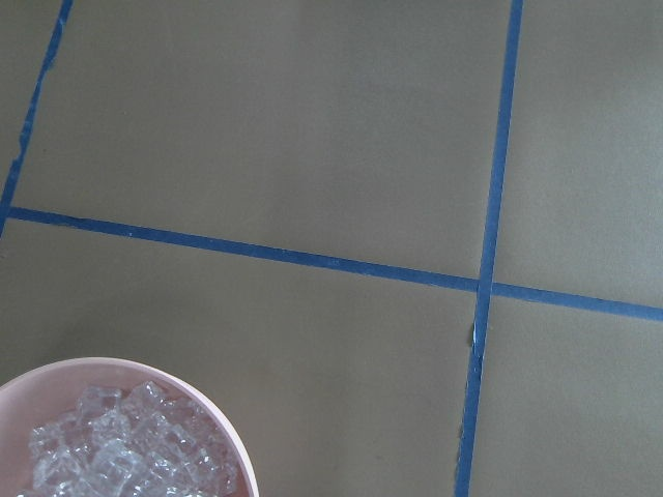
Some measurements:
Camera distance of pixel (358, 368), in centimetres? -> 37 cm
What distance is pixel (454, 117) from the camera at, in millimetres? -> 406 mm
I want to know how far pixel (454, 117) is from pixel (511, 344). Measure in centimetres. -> 19 cm
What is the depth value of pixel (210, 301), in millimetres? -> 384 mm
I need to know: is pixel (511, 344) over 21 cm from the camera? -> Yep
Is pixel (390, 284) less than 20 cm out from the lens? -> Nope
